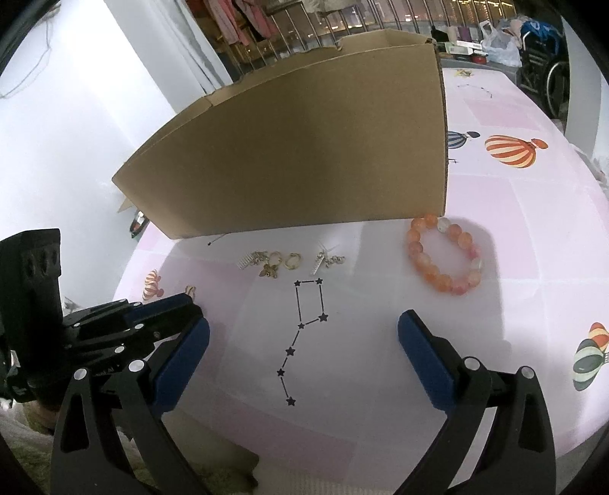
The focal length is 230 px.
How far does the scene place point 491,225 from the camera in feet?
0.393

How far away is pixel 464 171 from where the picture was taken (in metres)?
0.154

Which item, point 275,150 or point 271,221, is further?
point 271,221

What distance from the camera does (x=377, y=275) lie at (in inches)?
5.42

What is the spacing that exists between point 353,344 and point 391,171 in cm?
10.0

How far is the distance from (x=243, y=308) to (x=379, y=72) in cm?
16.7

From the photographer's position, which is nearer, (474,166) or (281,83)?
(281,83)

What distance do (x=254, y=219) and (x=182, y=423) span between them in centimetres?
17.6

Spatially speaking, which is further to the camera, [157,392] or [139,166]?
[139,166]

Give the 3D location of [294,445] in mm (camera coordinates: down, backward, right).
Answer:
(105, -96, -4)

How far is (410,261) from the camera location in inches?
5.28

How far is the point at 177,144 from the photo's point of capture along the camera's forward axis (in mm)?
132

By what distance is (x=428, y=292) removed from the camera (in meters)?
0.118

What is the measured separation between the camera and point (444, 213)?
13.8 cm

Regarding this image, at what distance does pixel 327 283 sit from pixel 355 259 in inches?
0.97

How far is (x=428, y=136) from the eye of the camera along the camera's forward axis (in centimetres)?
9.6

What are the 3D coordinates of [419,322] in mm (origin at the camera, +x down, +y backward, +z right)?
(32, -94, 53)

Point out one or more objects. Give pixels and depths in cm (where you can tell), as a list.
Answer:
- orange bead bracelet (445, 263)
- star constellation (305, 328): 13.7 cm
- wheelchair (541, 69)
- cardboard box (305, 152): 12.5 cm
